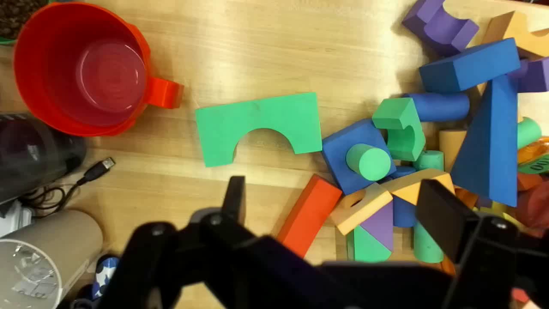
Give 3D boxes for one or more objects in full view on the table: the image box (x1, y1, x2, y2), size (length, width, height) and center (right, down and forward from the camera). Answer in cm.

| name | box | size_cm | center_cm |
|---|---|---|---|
| red plastic cup | [14, 2, 183, 136] | [14.6, 14.3, 7.9] | [-20.3, -9.4, 37.0] |

